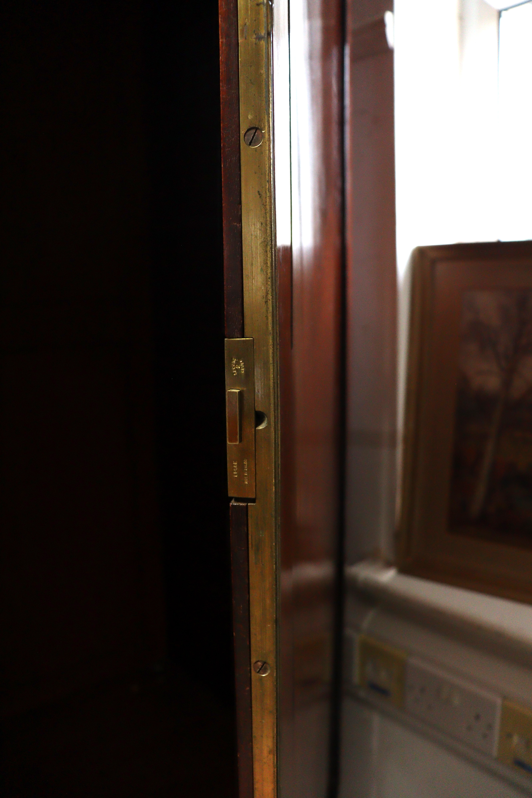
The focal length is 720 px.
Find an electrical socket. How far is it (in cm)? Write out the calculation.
Location: (452, 705)
Edges: (405, 673), (498, 736)
Size in the image = √((498 − 405)² + (736 − 673)²) = 112 px
Actual size ≈ 13.8 cm
Depth = focal length × actual size ÷ size in the image = 720 × 13.8 ÷ 112 = 88.7 cm
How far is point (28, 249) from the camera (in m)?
1.050
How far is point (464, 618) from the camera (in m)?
0.868
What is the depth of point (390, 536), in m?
0.971
